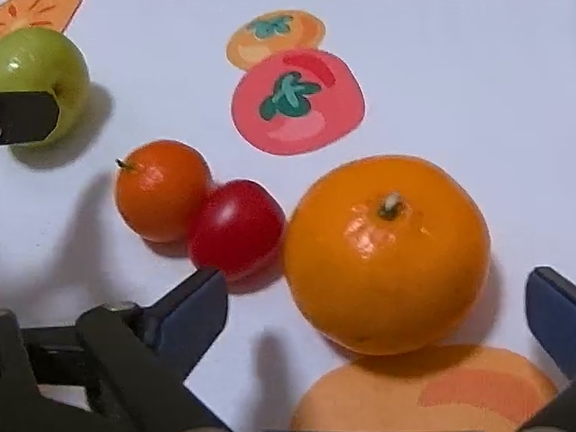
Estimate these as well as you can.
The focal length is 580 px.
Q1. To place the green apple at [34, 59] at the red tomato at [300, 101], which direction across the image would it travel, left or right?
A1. right

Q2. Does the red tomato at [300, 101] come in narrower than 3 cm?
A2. no

